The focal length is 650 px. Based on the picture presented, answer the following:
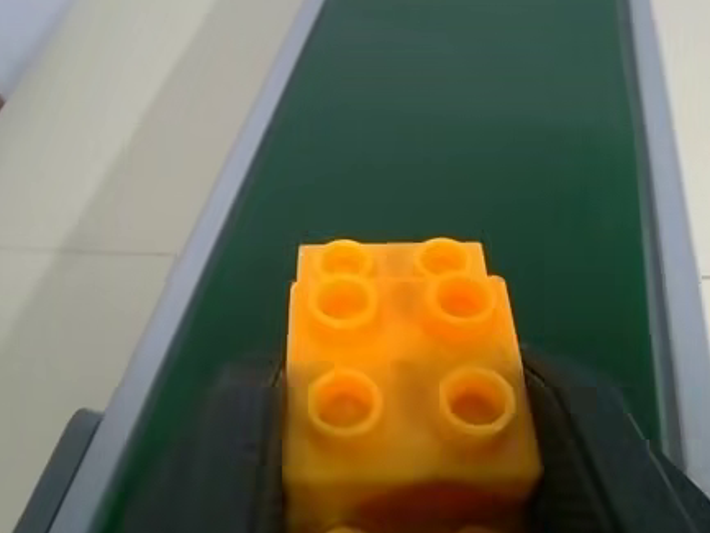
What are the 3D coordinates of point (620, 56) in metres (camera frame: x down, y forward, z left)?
(-0.052, 0.167, -0.066)

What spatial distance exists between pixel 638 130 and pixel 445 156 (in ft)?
0.15

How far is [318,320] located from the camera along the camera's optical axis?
0.09 metres

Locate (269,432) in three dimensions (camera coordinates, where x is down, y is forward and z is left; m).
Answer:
(0.019, 0.072, 0.010)

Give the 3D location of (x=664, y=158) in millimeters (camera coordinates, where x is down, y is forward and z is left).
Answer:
(-23, 143, -67)

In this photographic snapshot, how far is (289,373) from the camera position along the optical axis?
0.09 meters

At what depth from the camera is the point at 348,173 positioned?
13.8cm

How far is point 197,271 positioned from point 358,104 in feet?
0.21

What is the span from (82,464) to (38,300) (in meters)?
0.14

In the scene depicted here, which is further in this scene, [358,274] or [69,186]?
[69,186]

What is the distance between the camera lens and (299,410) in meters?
0.08

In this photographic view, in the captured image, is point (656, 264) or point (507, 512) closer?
point (507, 512)

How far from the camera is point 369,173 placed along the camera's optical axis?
0.14 meters

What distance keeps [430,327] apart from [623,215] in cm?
6.0

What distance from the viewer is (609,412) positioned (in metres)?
0.07

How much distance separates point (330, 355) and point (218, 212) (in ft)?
0.18

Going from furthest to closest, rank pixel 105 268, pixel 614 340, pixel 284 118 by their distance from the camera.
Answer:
1. pixel 105 268
2. pixel 284 118
3. pixel 614 340

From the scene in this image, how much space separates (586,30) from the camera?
0.18 meters

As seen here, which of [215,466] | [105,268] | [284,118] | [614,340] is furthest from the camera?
[105,268]

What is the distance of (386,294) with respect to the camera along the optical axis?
9.8cm

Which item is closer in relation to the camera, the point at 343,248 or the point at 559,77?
the point at 343,248

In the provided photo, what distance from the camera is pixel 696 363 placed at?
0.339 feet

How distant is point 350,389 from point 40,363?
15.6 cm
